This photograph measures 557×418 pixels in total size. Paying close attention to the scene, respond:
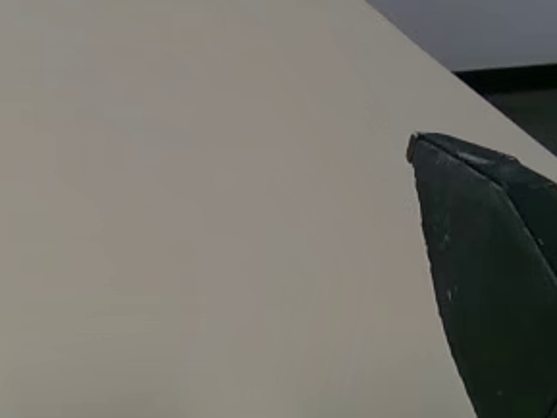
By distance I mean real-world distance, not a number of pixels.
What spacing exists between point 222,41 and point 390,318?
0.198 meters

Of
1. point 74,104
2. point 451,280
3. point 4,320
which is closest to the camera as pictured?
point 451,280

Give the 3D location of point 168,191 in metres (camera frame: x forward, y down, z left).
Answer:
(0.286, -0.006, 0.042)

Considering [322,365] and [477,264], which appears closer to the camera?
[477,264]

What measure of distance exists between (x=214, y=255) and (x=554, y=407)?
0.180m

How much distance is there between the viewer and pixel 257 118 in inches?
13.32

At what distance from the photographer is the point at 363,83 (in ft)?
1.253

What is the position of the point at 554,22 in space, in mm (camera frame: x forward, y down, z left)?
(1626, -383, -552)

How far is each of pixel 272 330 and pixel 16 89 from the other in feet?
0.559

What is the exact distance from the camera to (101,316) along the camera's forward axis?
0.756ft

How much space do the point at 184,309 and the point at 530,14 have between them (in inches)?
58.92

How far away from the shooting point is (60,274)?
241 millimetres

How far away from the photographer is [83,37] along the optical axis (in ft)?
1.239

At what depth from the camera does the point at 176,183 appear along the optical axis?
29.0 centimetres

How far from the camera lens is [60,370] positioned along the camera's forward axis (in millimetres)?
212

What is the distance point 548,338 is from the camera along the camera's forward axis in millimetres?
91

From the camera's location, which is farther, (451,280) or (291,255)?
(291,255)

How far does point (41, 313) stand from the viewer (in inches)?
8.95

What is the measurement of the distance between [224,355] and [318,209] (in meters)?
0.083

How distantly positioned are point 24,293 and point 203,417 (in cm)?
6.9

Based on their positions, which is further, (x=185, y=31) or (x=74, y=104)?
(x=185, y=31)

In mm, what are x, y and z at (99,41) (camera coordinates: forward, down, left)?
(376, -86, 92)

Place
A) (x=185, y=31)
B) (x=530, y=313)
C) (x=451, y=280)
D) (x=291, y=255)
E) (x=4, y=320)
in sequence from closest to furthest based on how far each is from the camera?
(x=530, y=313), (x=451, y=280), (x=4, y=320), (x=291, y=255), (x=185, y=31)
